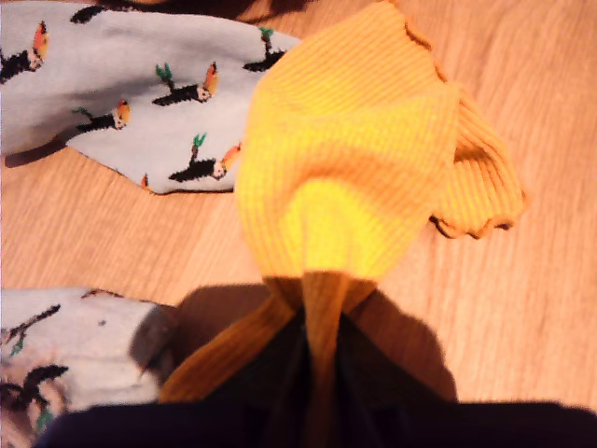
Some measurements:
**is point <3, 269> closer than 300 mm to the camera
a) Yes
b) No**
a

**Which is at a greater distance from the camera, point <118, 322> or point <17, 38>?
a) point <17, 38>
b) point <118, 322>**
a

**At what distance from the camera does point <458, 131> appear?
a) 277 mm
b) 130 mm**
b

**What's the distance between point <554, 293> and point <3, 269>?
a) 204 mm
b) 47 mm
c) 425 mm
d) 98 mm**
a

